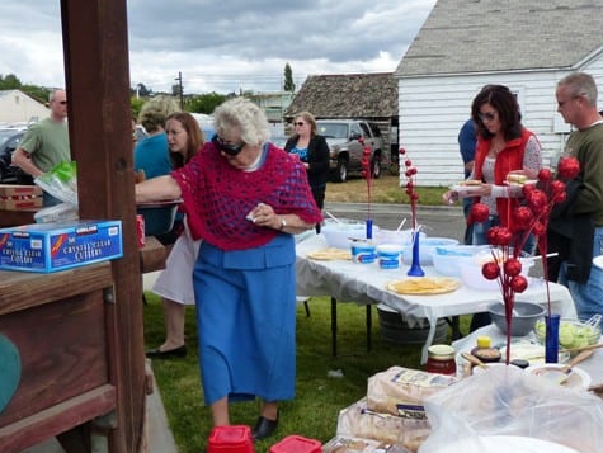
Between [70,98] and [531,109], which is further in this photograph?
[531,109]

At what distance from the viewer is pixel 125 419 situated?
3.11m

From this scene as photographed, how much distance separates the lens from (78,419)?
2.84 m

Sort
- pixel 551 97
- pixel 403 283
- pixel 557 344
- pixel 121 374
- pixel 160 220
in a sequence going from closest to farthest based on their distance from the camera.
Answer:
pixel 557 344, pixel 121 374, pixel 403 283, pixel 160 220, pixel 551 97

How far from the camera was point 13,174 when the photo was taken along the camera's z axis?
808 inches

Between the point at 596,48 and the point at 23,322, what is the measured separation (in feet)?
50.8

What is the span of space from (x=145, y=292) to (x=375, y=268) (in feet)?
13.7

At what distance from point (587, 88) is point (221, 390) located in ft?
9.11

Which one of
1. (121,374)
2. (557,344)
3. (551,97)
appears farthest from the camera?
(551,97)

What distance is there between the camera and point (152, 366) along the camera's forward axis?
5.32 meters

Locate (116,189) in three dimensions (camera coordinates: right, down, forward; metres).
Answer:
(-0.78, -0.16, 2.96)

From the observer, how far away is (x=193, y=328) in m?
6.42

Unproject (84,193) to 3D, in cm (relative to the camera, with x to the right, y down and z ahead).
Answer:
(-93, -14, 301)

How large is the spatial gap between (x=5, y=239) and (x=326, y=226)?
3017 mm

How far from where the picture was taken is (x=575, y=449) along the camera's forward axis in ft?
3.76

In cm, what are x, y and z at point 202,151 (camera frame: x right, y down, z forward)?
(-51, -39, 356)

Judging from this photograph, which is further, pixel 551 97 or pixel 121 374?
pixel 551 97

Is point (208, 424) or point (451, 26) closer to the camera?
point (208, 424)

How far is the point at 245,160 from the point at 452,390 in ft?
7.76

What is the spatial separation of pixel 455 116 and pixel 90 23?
15.0 meters

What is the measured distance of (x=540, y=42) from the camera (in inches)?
652

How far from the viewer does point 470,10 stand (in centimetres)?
1867

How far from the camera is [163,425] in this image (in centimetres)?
415
